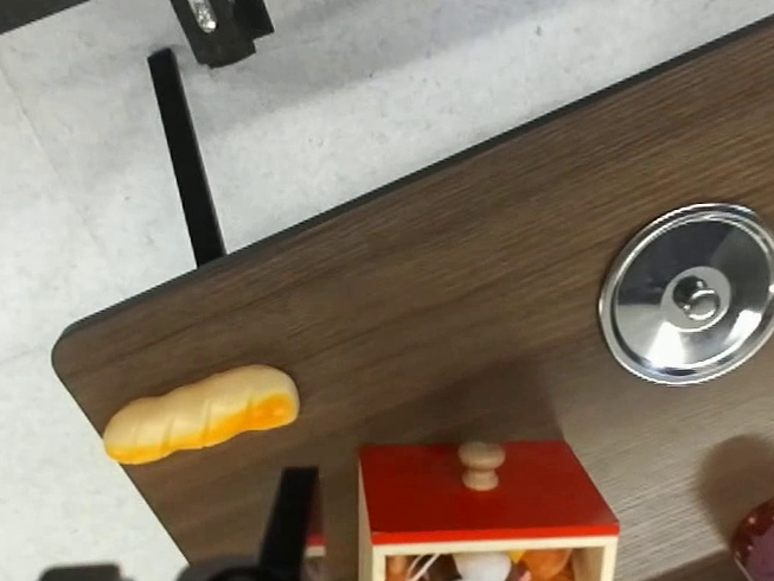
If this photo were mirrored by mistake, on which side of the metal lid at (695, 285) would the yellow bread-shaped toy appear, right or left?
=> right
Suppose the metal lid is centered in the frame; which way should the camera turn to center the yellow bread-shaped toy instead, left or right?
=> left
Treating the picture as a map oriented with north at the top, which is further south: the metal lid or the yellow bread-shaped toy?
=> the yellow bread-shaped toy
